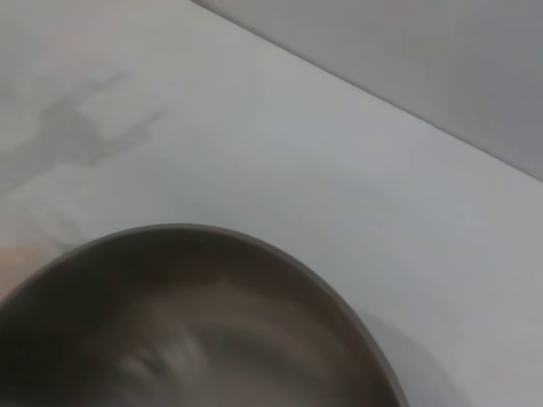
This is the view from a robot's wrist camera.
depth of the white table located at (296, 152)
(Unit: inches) 16.9 in
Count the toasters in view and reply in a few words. No toasters
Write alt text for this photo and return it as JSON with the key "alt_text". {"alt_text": "Close-up view of a dark, rounded bowl-like object on a pale surface, with a shadow at the left."}
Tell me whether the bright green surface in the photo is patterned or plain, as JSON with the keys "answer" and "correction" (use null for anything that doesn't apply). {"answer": "plain", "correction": "The surface is whitish grey, not bright green."}
